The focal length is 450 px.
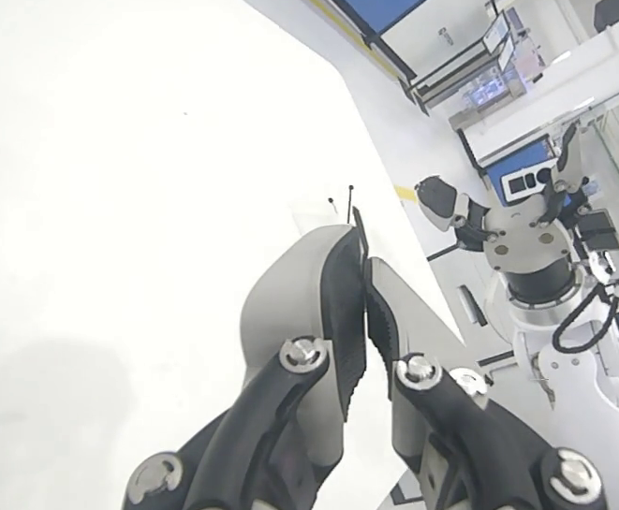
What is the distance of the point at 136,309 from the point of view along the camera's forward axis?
0.852 feet

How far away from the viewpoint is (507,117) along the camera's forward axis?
397.6 centimetres

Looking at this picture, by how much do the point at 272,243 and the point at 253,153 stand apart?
0.333ft

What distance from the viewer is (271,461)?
0.079m

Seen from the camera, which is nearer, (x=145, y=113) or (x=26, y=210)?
(x=26, y=210)

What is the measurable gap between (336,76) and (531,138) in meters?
4.012

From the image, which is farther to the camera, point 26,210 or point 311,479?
point 26,210

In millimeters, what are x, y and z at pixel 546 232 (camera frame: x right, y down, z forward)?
(205, -20, 339)

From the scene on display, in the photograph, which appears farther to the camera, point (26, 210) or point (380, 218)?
point (380, 218)

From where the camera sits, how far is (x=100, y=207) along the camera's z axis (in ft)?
0.892

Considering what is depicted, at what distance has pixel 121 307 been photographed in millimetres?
254

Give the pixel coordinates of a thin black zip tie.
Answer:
(356, 218)

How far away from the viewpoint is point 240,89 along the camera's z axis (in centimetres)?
45.4

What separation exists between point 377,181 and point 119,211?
0.450m

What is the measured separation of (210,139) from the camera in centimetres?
38.2

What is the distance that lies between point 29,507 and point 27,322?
0.079 m

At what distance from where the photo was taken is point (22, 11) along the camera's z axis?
11.41 inches

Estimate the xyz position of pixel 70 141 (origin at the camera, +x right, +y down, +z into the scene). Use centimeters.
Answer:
(-14.2, -6.8, 27.6)
